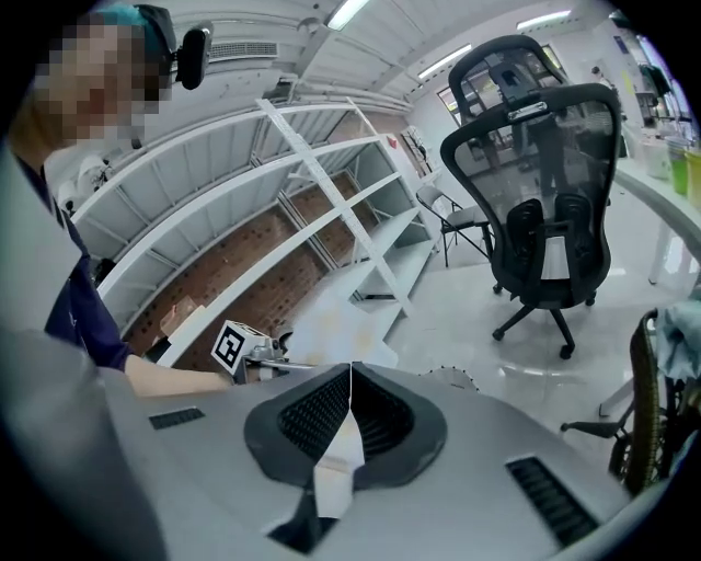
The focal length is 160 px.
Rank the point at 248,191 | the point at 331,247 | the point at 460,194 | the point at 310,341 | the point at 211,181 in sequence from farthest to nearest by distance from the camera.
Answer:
the point at 460,194 → the point at 331,247 → the point at 211,181 → the point at 248,191 → the point at 310,341

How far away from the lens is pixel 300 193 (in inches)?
59.12

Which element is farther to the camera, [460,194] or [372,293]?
[460,194]

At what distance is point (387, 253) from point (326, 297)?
6.431ft

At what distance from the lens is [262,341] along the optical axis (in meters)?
0.25

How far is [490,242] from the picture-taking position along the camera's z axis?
2.209 feet

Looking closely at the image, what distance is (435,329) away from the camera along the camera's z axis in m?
1.06

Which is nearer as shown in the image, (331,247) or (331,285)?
(331,285)

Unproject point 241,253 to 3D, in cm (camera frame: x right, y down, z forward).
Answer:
(-87.4, -22.2, 116.2)

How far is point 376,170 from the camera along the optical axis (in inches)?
64.83

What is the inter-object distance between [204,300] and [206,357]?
0.43m

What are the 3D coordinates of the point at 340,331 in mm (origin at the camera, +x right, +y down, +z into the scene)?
(-20, 84, 272)

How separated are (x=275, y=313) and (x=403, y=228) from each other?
1321mm

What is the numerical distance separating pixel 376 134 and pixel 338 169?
0.56 m

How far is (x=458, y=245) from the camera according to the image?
1647 millimetres

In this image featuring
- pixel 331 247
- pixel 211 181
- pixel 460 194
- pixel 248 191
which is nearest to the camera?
pixel 248 191

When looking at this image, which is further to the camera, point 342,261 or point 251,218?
point 342,261

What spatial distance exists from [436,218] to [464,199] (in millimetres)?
2075

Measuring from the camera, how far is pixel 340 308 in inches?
11.46

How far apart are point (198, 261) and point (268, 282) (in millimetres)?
571

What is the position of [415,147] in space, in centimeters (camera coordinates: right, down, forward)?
(130.9, -275.5, 271.7)

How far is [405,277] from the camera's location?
56.19 inches

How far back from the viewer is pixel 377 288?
1.58 m
